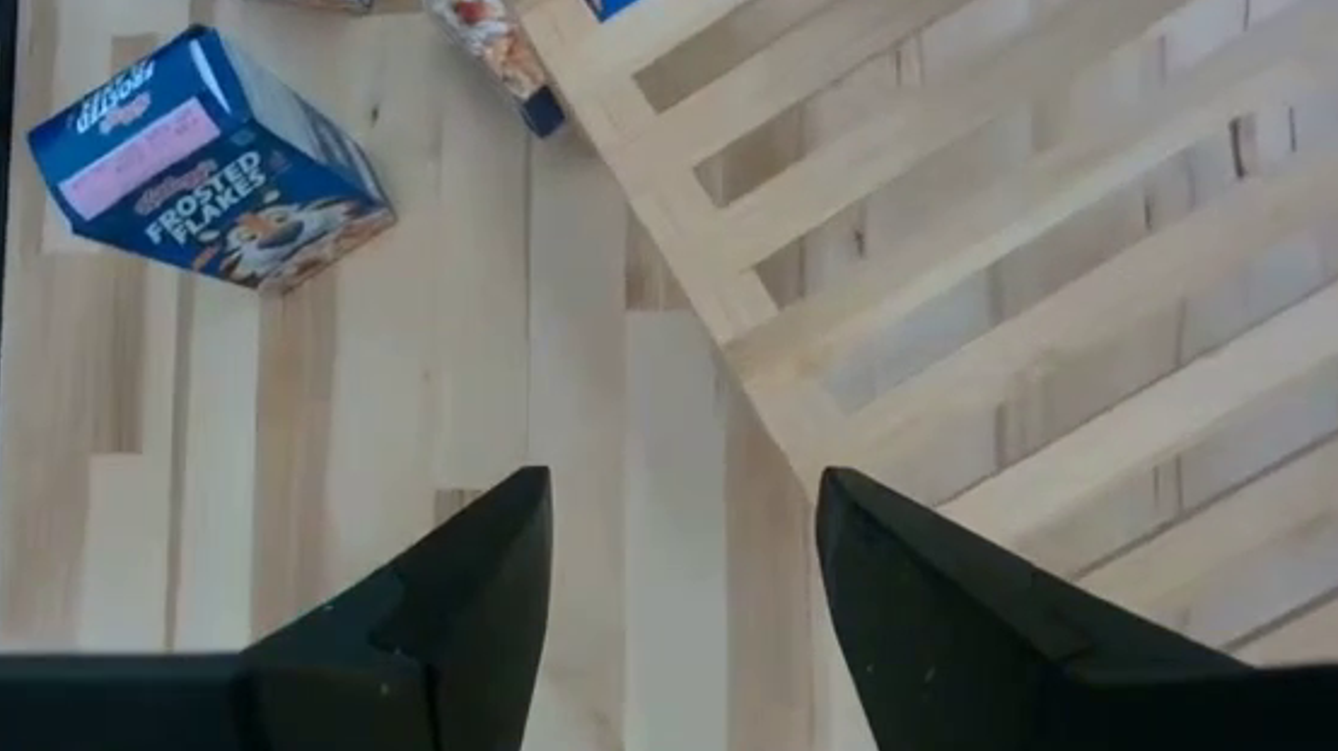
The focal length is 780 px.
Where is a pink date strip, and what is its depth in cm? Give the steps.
Pixel: (184, 131)
Edges: (70, 205), (205, 116)
Size in pixels = √((205 − 70)² + (205 − 116)²) = 162 px
True size ≈ 5.3 cm
Depth = focal length × true size / size in pixels = 780 × 5.3 / 162 = 25.5 cm
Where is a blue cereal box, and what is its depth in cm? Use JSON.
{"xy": [206, 175], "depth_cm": 26.3}
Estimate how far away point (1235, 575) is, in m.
0.158
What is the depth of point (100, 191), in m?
0.248
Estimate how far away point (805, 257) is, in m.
0.336
